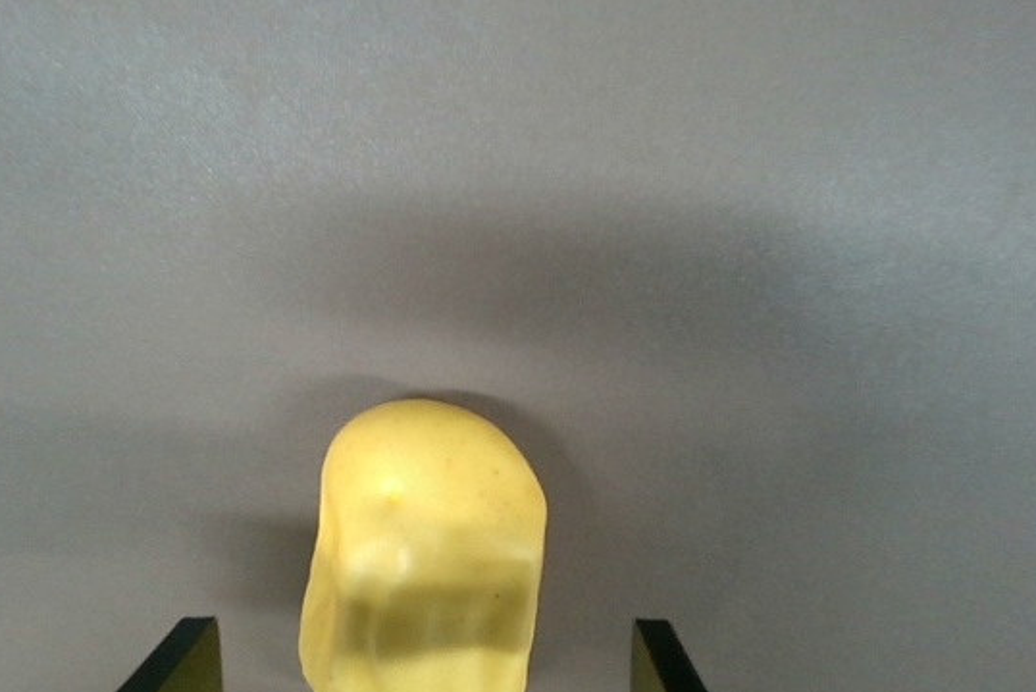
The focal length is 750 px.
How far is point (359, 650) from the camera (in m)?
0.151
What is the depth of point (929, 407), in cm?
18.6
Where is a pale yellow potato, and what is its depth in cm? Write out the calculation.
Position in the image: (418, 613)
Opposite edges: (311, 574), (536, 606)
Size in pixels = sqrt((536 - 311)^2 + (606 - 574)^2) = 227 px
Real size ≈ 4.9 cm
Distance = focal length * real size / size in pixels = 750 * 4.9 / 227 = 16.2 cm
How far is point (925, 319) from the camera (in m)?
0.181
